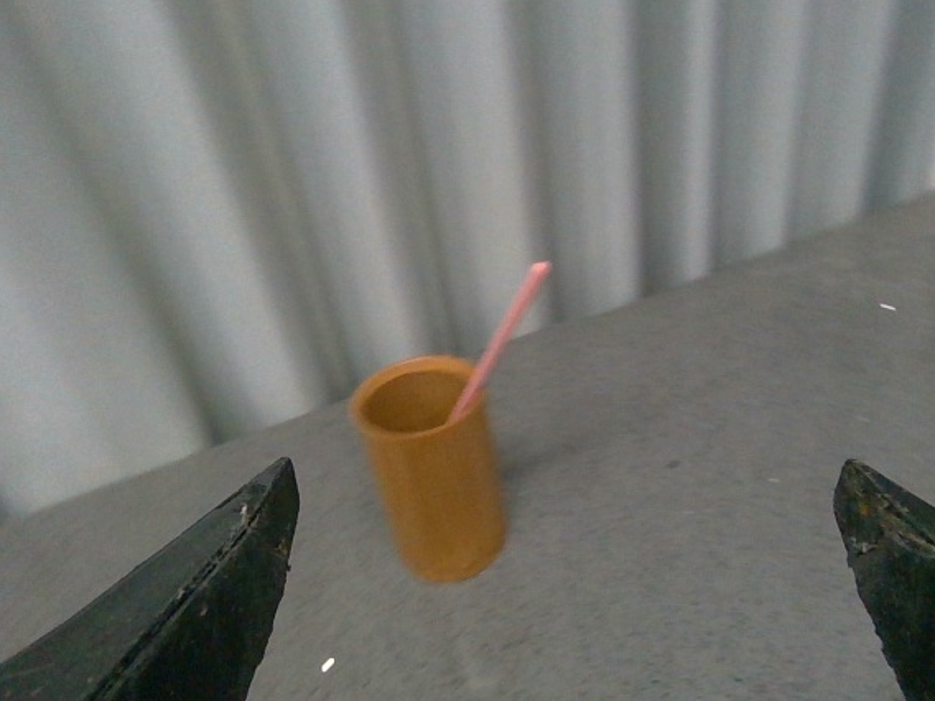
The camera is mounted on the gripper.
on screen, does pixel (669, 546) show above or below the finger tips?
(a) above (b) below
b
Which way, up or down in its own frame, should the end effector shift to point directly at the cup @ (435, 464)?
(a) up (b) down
b
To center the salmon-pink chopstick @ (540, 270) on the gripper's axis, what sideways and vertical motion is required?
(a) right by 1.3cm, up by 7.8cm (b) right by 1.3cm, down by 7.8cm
b
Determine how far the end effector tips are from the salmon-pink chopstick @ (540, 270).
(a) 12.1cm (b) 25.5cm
b
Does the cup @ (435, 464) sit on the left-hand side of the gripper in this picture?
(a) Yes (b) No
a
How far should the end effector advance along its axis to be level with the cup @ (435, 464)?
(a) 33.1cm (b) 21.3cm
b
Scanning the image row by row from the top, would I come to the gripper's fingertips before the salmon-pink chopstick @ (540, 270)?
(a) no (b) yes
a
